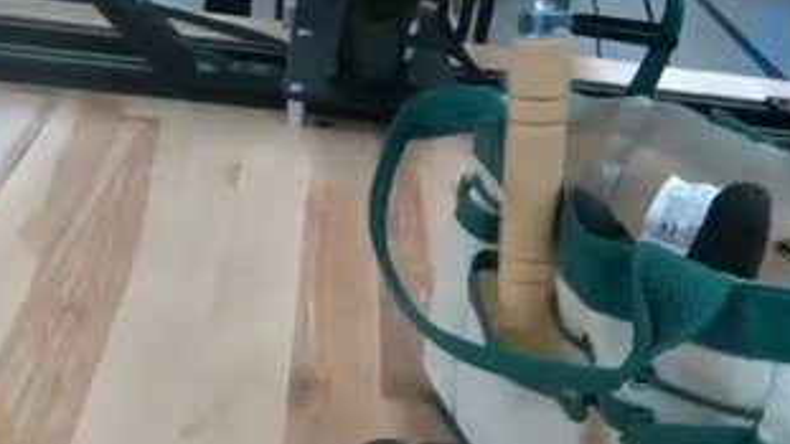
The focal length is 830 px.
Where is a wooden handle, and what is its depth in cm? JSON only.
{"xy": [542, 64], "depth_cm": 22.9}
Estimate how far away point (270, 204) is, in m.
0.50
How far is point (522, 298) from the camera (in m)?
0.26
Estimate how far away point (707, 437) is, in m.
0.23
